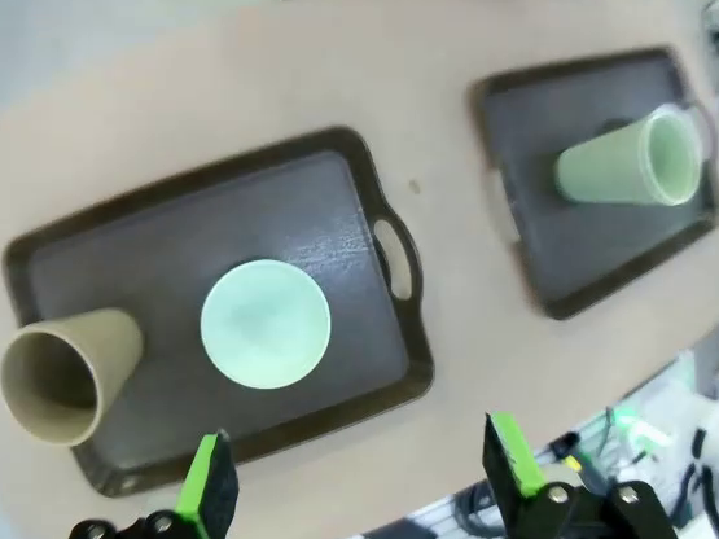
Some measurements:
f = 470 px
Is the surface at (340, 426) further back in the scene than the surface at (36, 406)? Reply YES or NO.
YES
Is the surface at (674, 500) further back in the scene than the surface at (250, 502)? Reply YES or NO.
YES
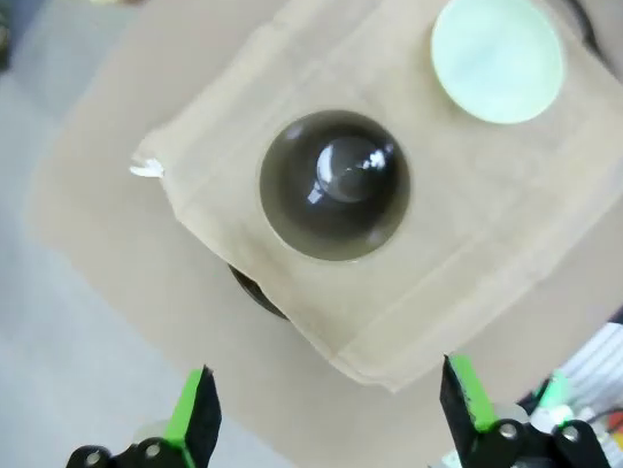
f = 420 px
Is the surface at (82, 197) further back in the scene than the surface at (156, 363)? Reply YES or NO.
NO
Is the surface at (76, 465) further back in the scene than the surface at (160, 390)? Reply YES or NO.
NO
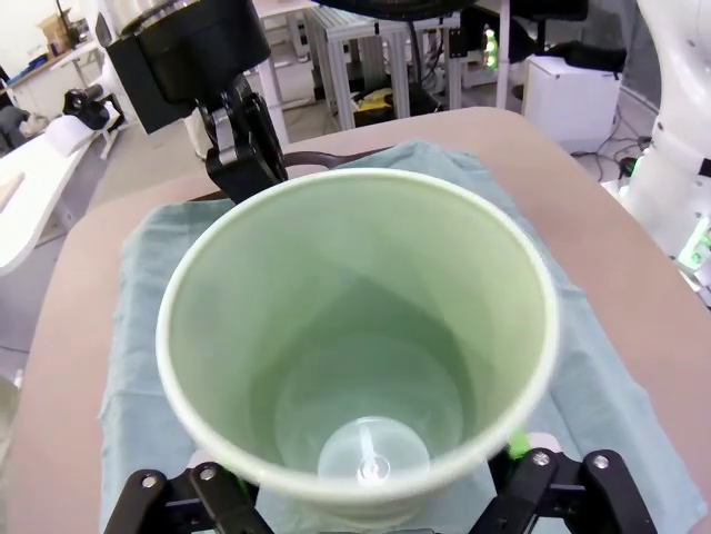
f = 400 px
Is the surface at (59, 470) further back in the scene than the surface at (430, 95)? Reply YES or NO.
NO
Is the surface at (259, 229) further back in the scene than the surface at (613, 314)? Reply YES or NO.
NO
